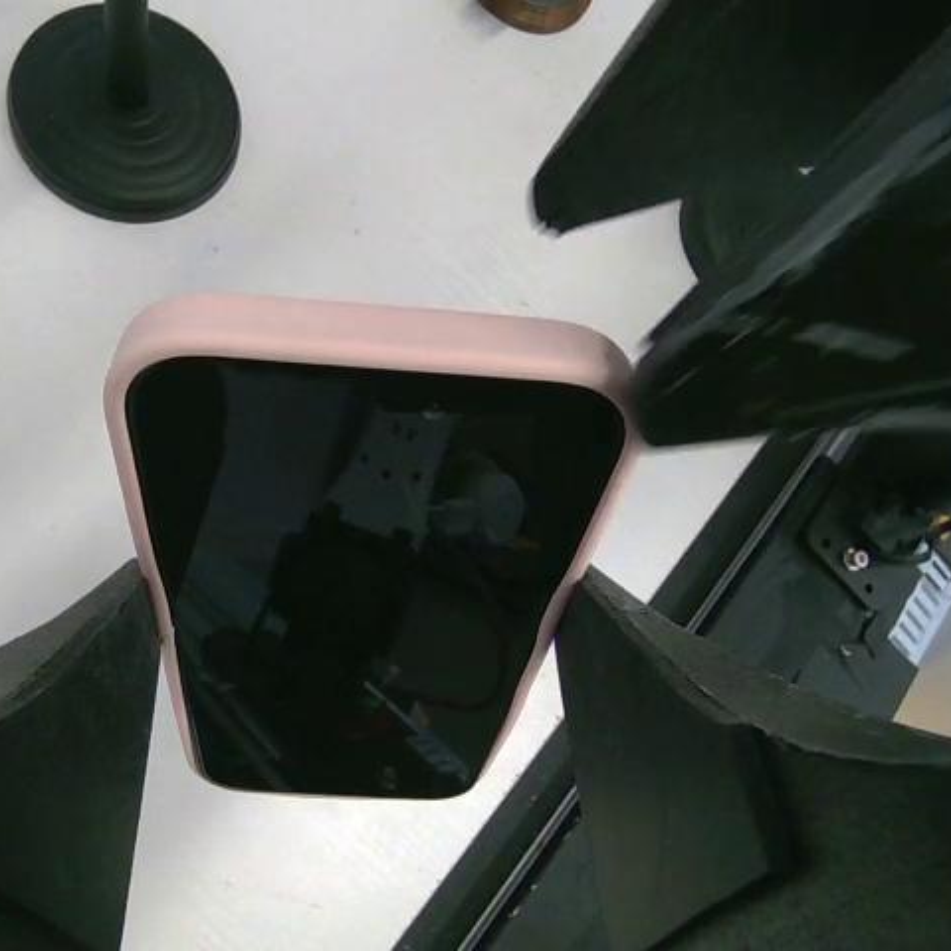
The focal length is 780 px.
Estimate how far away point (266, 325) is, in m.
0.10
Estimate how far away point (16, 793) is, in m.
0.08
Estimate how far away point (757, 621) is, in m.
0.45
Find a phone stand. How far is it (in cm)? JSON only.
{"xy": [125, 123], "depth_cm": 37.8}
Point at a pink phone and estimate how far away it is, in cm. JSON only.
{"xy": [367, 490], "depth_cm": 11.6}
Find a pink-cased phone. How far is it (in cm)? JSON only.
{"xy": [262, 331], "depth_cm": 9.8}
